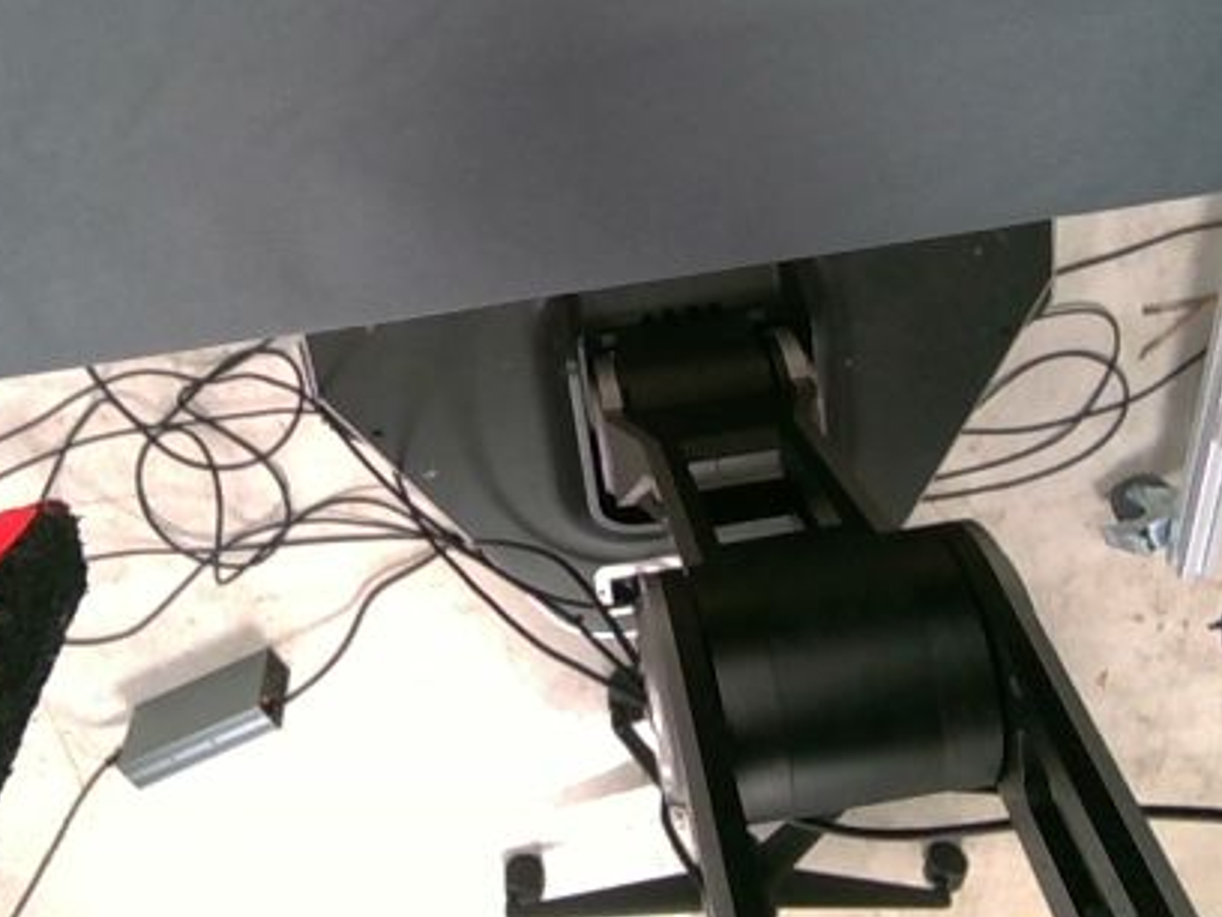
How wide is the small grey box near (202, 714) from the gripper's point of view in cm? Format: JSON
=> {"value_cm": 9}
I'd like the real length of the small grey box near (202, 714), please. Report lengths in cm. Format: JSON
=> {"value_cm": 22}
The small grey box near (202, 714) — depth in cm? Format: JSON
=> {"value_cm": 139}
